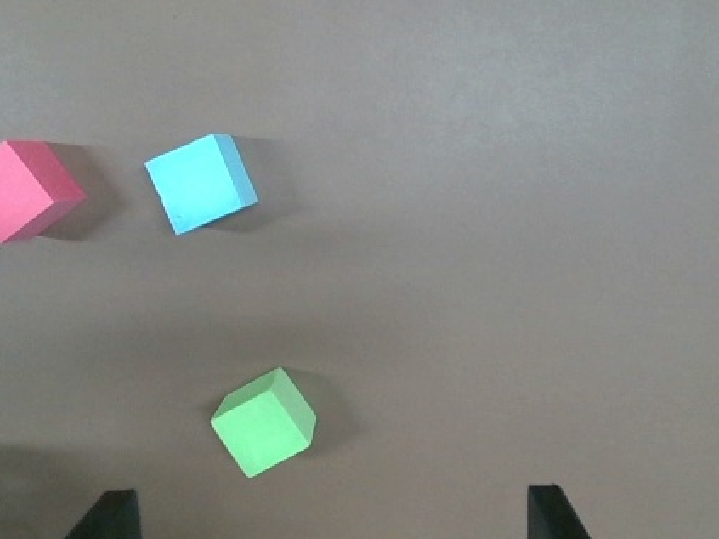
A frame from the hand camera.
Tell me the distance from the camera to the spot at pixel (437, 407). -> Roughly 59.2 centimeters from the viewpoint.
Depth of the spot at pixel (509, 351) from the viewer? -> I'd say 57.9 centimeters.
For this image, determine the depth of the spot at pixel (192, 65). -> The camera is 54.9 centimeters from the spot at pixel (192, 65).
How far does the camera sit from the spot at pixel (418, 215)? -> About 56.2 centimeters from the camera.
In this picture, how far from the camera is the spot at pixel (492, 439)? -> Roughly 59.5 centimeters from the viewpoint.
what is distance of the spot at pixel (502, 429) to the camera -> It's 59.3 centimeters away.
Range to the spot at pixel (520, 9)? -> The camera is 52.7 centimeters from the spot at pixel (520, 9).
